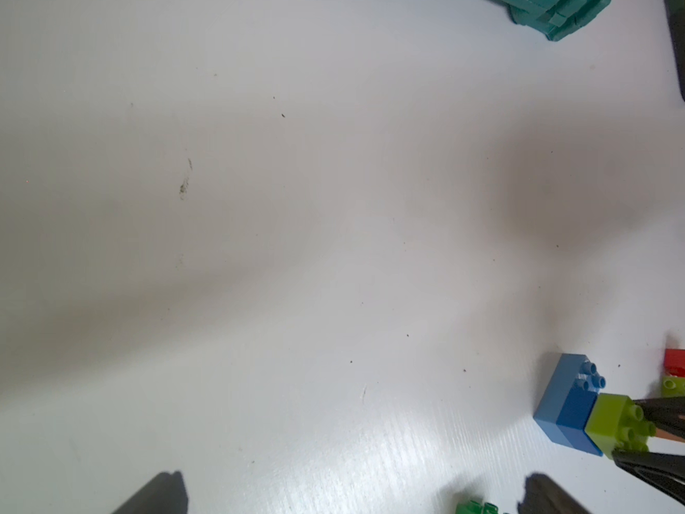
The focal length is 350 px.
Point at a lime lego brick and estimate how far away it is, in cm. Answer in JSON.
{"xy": [619, 428], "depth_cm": 23.5}
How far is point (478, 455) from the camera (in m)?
0.247
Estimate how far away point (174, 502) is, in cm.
9.1
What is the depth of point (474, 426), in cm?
24.8
